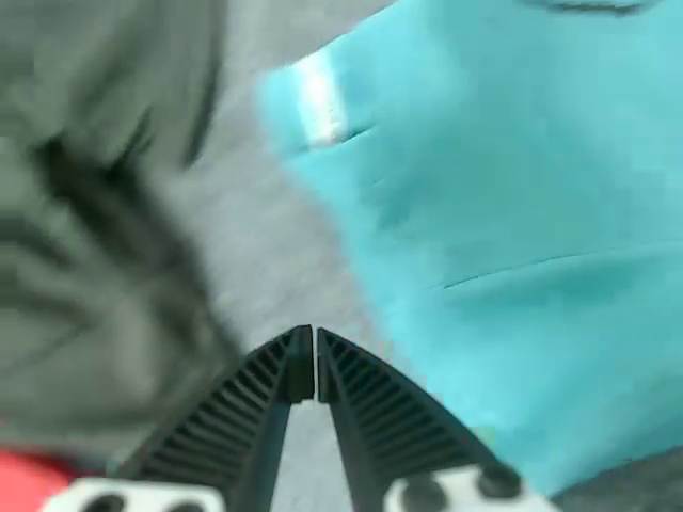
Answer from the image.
Of the spot at pixel (x=300, y=338) and the spot at pixel (x=557, y=288), is the latter farther from the camera? Reply YES or NO.
Answer: YES
depth of the dark green shirt near (x=95, y=212)
Answer in a sentence.
Answer: In this image, the depth of the dark green shirt near (x=95, y=212) is roughly 216 mm.
What depth would a depth sensor at the camera report for the spot at pixel (x=402, y=47)? Answer in a sentence.
Answer: Along the camera's viewing axis, the spot at pixel (x=402, y=47) is 206 mm out.
Estimate the distance between the camera and the teal shirt near (x=512, y=192). Answer in a sentence.
Answer: Measured from the camera, the teal shirt near (x=512, y=192) is 195 mm away.
What's the camera depth reading for the spot at pixel (x=51, y=398)? Answer in a sentence.
Answer: From the lens, the spot at pixel (x=51, y=398) is about 205 mm away.
